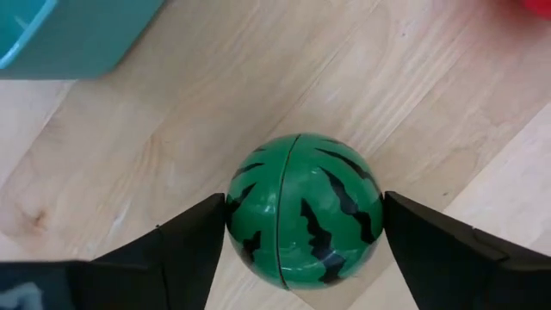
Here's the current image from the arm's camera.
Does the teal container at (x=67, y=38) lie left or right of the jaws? Left.
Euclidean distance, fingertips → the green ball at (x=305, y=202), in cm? 2.1 cm in a straight line.
